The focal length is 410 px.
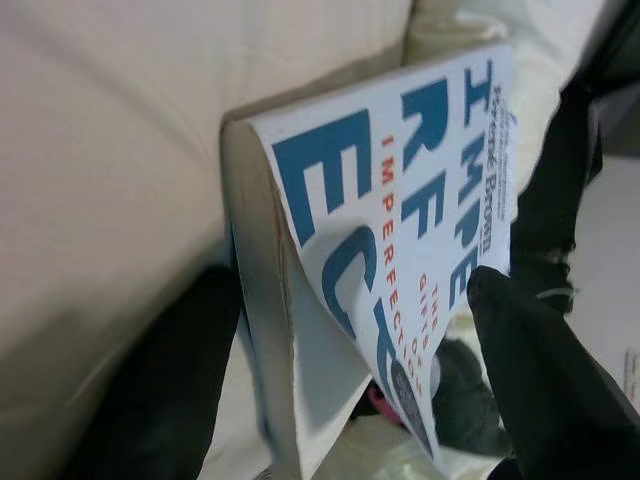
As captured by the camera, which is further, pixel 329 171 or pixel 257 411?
pixel 257 411

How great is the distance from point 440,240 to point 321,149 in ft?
0.287

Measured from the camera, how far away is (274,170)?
0.087m

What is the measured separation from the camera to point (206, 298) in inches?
3.28

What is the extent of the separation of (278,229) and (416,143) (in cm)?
5.5

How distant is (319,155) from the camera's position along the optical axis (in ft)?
0.296

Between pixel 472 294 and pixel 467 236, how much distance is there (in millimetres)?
90

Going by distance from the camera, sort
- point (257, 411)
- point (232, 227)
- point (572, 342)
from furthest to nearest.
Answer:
1. point (257, 411)
2. point (232, 227)
3. point (572, 342)

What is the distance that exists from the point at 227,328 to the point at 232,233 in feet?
0.081

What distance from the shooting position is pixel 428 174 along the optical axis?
0.136 metres

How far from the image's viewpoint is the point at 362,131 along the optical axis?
0.325 feet

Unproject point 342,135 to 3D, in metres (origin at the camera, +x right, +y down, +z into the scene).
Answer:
(0.005, -0.023, 0.092)

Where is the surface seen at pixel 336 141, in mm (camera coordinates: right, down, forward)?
(3, -21, 90)

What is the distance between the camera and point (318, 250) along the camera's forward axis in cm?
9.2

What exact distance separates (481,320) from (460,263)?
0.091 metres

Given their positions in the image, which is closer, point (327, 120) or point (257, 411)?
point (327, 120)

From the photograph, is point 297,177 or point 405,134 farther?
point 405,134

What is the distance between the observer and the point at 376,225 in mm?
114

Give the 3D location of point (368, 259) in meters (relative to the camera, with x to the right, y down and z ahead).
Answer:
(0.013, 0.006, 0.115)

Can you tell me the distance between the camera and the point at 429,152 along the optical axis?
0.436 feet

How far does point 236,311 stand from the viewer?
0.088 meters

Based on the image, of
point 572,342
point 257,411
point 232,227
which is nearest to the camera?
point 572,342
